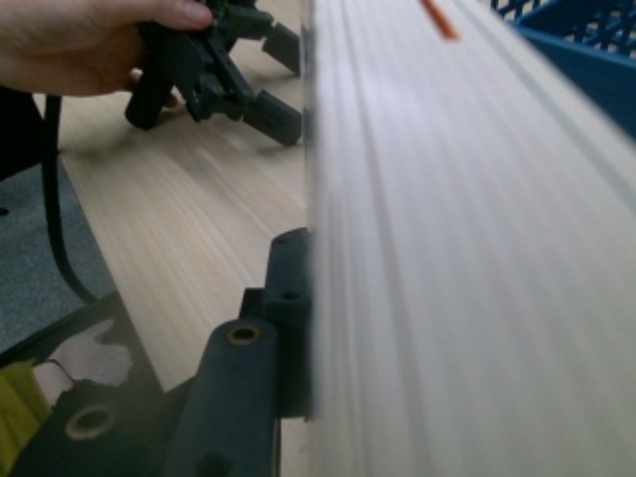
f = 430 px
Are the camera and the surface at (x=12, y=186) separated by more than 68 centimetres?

yep

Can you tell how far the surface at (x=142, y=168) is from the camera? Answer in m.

0.305 metres

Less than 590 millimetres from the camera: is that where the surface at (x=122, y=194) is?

yep

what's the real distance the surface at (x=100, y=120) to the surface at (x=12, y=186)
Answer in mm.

1663 millimetres

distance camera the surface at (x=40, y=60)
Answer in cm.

26.6 centimetres

